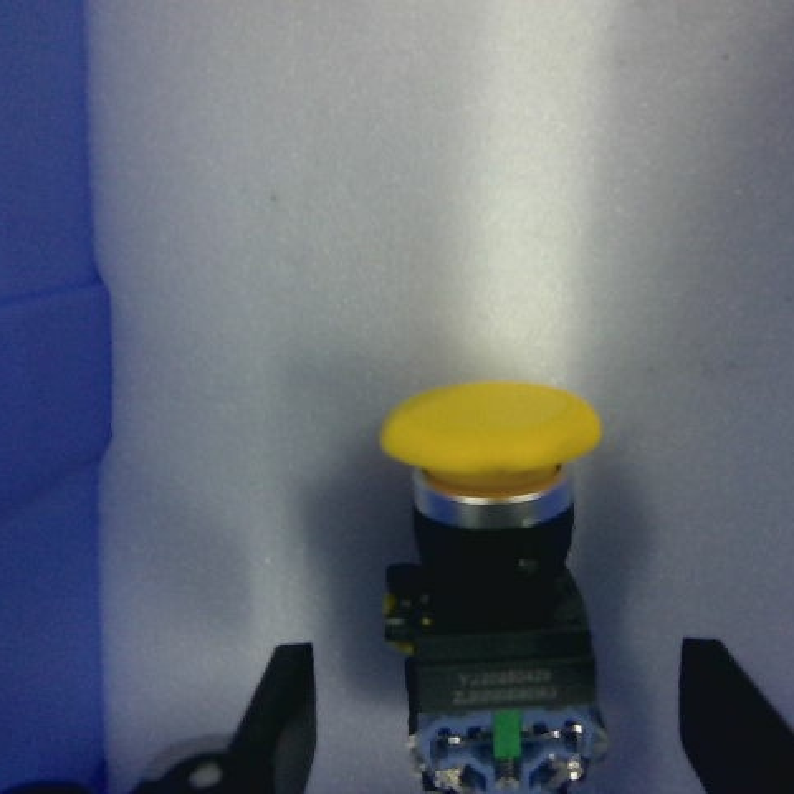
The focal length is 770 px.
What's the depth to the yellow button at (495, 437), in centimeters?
From where the picture was taken, the yellow button at (495, 437) is about 13.3 cm away.
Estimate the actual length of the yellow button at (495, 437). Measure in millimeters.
Lengthwise, the yellow button at (495, 437) comes in at around 40 mm.
